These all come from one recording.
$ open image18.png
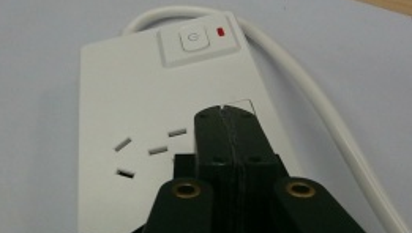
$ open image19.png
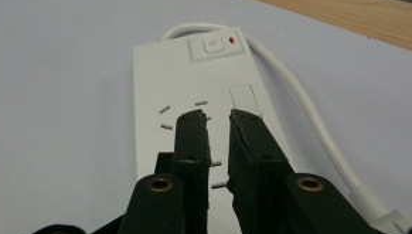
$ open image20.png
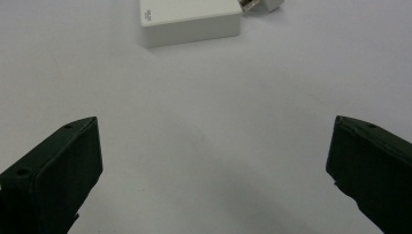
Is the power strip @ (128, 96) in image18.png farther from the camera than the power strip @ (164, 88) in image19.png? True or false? False.
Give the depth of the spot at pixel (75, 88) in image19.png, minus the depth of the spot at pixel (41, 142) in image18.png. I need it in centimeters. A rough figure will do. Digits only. 7
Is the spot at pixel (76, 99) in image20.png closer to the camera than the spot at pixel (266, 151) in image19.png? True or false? False.
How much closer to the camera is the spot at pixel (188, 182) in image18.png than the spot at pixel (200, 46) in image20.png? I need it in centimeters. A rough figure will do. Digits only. 15
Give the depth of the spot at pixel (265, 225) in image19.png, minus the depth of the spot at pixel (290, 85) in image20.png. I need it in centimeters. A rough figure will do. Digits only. -12
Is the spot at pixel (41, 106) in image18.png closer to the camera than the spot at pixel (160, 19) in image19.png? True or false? True.
